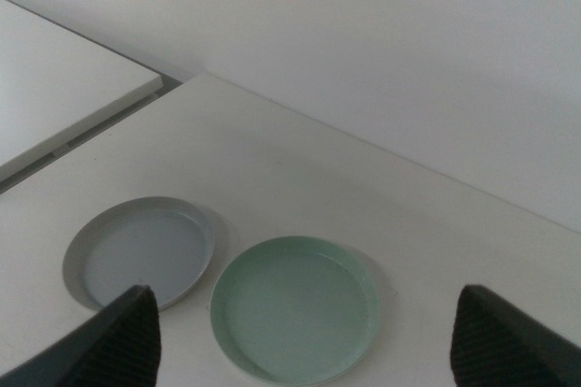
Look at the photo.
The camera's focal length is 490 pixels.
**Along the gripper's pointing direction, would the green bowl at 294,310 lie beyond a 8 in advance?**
Yes

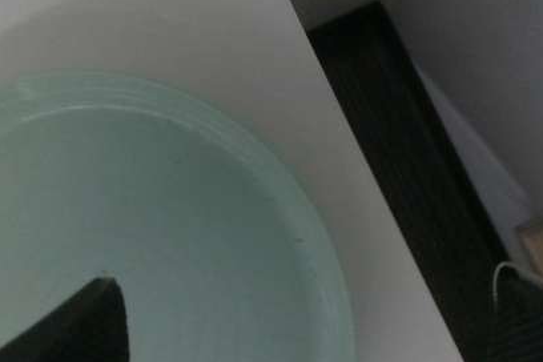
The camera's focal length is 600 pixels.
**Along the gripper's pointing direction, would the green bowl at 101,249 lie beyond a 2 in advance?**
Yes

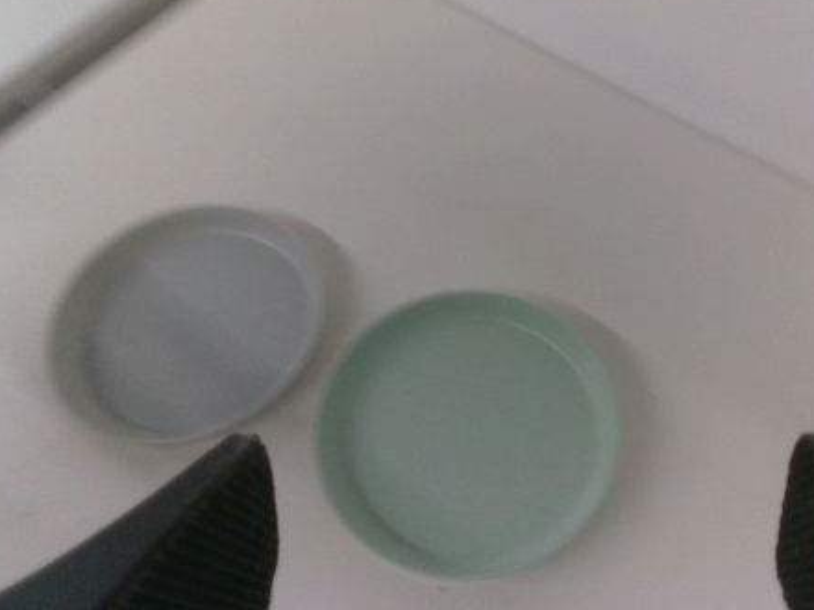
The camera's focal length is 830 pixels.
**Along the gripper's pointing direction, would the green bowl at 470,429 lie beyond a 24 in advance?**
No

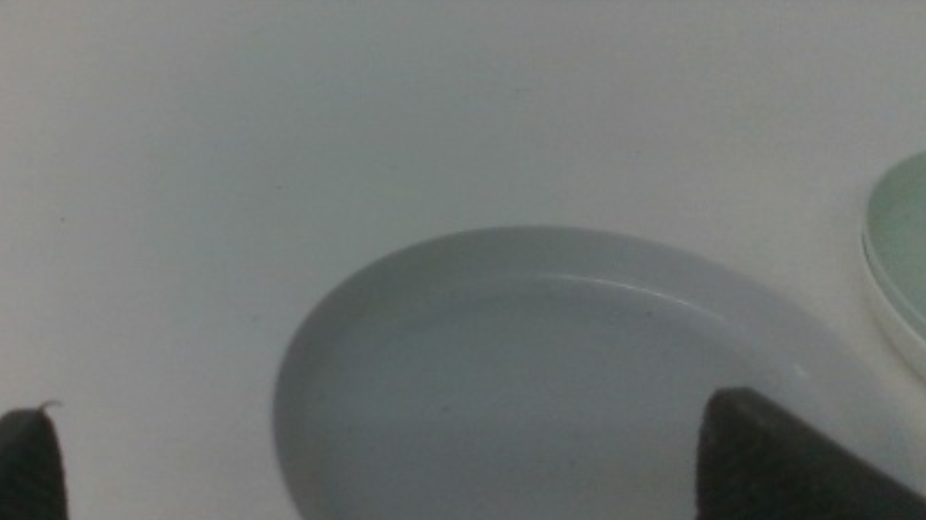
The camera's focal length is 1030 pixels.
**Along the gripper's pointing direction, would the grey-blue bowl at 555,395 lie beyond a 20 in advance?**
No

